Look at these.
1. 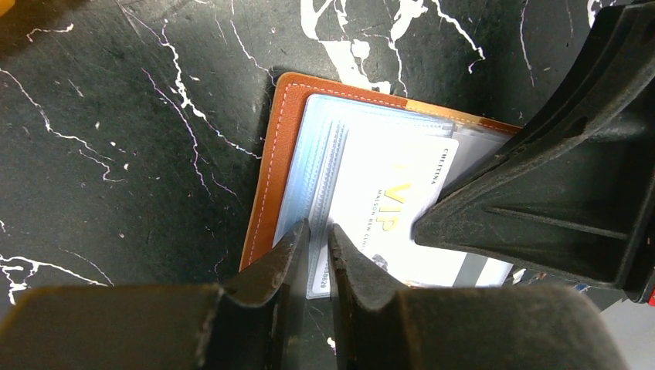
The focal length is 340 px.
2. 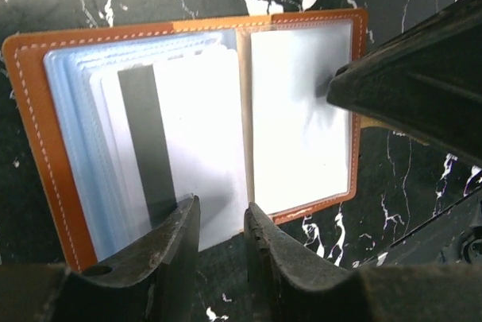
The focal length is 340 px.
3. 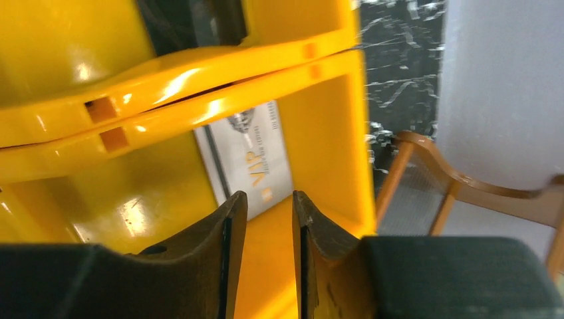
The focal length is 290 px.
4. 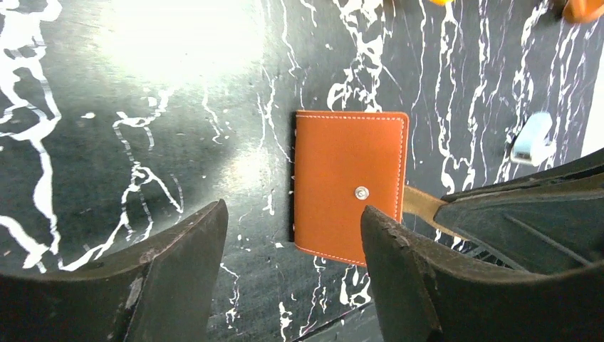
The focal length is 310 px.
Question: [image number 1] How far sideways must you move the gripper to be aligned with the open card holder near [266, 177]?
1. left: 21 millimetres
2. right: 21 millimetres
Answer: 1

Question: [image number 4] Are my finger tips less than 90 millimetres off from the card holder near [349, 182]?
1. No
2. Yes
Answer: 2

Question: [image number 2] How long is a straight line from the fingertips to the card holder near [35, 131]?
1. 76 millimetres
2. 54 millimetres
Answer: 1

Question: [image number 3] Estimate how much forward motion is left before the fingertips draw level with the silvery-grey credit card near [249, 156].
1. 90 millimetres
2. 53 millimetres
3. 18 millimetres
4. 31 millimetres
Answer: 2

